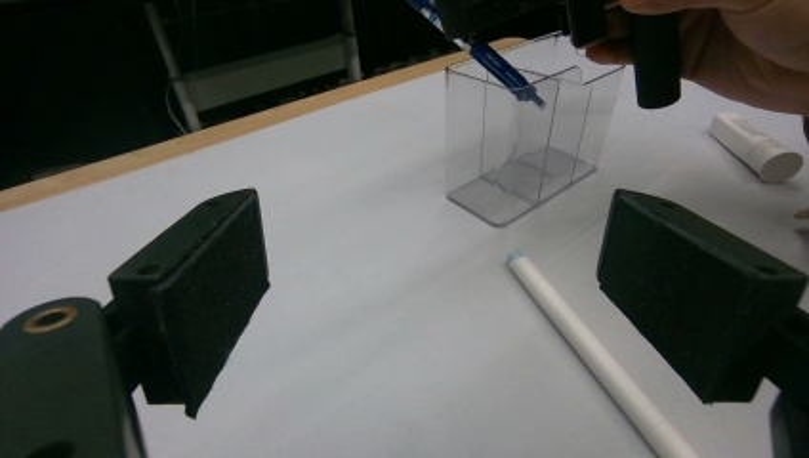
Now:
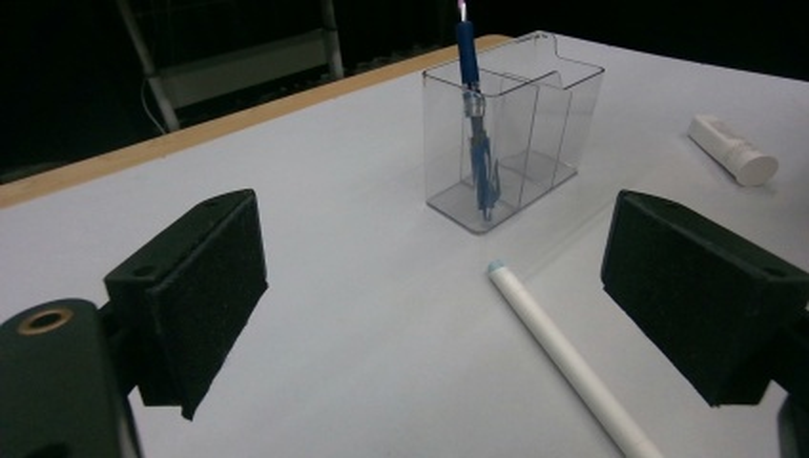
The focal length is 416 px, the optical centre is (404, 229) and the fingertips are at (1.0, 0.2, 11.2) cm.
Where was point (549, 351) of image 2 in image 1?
[569, 338]
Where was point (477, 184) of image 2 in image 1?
[497, 179]
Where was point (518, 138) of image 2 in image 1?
[537, 135]
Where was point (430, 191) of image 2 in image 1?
[450, 186]
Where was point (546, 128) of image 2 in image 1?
[565, 125]
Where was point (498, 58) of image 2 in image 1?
[518, 55]
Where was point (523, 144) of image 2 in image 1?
[542, 141]
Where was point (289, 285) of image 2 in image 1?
[304, 277]
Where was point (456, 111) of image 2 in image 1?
[477, 108]
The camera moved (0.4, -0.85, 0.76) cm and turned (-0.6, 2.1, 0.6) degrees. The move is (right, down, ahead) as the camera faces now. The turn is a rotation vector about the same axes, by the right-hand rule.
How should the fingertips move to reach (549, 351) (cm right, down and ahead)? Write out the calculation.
Match in image 1: (569, 338)
Lens distortion: small
With the camera's turn undone = (569, 338) rotated by (0.6, -2.1, -0.6) degrees = (552, 330)
Parallax in y = 330 - 351 = -21 px
Pixels from centre = 330 - 229 = 101 px
Depth = (focal length · move down - pixels from centre · move ahead) / parallax = (416 · (-0.85) - 101 · 0.76) / (-21) = (-353.6 - 76.76) / (-21) = -430.36 / (-21) = 20.5 cm
Right of the camera = (x - centre x) · depth / focal length = (549 - 404) · 20.5 / 416 = 7.1 cm
Down from the camera = (y - centre y) · depth / focal length = (351 - 229) · 20.5 / 416 = 6.0 cm
From the fingertips = (right, down, depth) - fingertips = (7.1, 6.0, 20.5) - (1.0, 0.2, 11.2) = (6.1, 5.8, 9.3) cm
Would the fingertips close on that exact spot? no
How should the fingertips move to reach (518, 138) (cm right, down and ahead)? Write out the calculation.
Match in image 1: (537, 135)
Lens distortion: small
With the camera's turn undone = (537, 135) rotated by (0.6, -2.1, -0.6) degrees = (520, 130)
Parallax in y = 130 - 138 = -8 px, too small to triangulate
Estimated depth ≈ 26.2 cm
Right of the camera = (x - centre x) · depth / focal length = (518 - 404) · 26.2 / 416 = 7.2 cm
Down from the camera = (y - centre y) · depth / focal length = (138 - 229) · 26.2 / 416 = -5.7 cm
From the fingertips = (right, down, depth) - fingertips = (7.2, -5.7, 26.2) - (1.0, 0.2, 11.2) = (6.2, -5.9, 15.0) cm
Would the fingertips close on that exact spot? no
